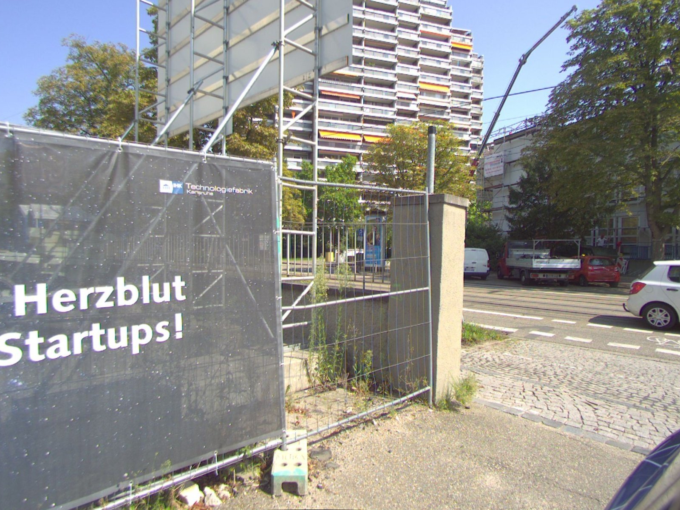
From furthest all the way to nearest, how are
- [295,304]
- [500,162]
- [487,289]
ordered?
1. [500,162]
2. [487,289]
3. [295,304]

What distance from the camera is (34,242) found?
190 cm

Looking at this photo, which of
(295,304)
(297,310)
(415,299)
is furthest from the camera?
(297,310)

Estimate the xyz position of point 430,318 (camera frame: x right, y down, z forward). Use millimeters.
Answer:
(1967, 1328, 9372)

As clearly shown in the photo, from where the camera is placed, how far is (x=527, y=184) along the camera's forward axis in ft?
88.5

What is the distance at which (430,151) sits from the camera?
4.37m

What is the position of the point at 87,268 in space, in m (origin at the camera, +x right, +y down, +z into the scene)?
(-1.27, 0.07, 2.05)

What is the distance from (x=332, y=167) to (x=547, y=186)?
29.4m

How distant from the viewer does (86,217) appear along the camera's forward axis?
6.75ft

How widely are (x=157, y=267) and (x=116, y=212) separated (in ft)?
1.15

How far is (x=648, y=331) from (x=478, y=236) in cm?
2465

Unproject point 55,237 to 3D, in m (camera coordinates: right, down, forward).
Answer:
(-1.37, -0.08, 1.95)

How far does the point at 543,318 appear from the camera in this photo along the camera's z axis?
34.7 ft

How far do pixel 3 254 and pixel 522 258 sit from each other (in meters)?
22.4

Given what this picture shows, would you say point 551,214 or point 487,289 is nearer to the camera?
point 487,289

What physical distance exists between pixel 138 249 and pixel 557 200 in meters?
23.0

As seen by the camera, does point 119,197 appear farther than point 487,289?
No

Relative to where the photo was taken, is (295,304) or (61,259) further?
(295,304)

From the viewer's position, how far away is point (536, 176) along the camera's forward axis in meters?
26.0

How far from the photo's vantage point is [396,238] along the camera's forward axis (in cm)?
436

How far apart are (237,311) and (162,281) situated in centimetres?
430

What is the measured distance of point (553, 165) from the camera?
2588cm

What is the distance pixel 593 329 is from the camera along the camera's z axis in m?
9.23
